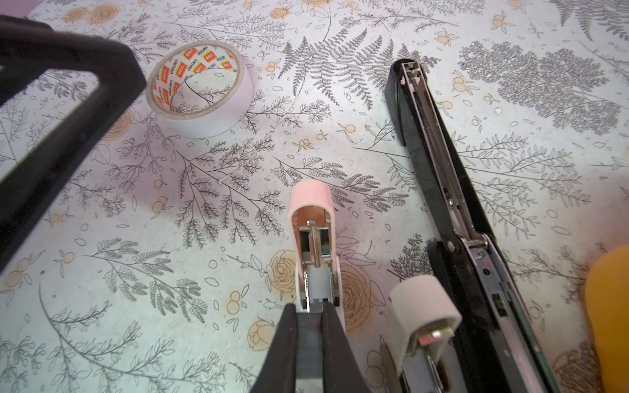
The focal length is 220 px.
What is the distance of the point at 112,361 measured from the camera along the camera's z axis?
0.145m

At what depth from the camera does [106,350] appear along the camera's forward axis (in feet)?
0.483

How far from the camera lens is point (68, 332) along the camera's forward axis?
0.153 m

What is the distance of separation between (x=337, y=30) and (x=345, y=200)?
7.33 inches

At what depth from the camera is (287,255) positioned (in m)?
0.160

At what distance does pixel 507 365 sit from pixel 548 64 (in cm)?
24.7

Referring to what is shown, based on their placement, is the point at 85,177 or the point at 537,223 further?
the point at 85,177

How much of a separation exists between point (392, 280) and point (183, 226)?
0.528ft

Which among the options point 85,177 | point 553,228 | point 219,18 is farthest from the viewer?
point 219,18

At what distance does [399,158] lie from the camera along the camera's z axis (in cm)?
18.1

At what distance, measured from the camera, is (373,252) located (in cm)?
15.7

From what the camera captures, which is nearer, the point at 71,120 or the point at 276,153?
the point at 71,120

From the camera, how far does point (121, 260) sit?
0.169 metres

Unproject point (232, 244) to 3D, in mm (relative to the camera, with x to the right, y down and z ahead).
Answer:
(-59, 38, 166)

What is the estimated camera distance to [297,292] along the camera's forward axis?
0.136 metres

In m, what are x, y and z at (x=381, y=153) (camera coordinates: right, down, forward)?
(0.059, -0.029, 0.184)

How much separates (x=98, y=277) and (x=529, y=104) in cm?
37.3

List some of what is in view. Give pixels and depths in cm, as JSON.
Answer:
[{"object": "small pink plastic stapler", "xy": [312, 234], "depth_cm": 11.1}, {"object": "floral-printed mat", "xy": [203, 307], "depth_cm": 15.2}, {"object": "white plastic stapler", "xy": [421, 313], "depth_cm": 8.1}, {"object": "long black metal stapler", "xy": [439, 162], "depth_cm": 14.8}]
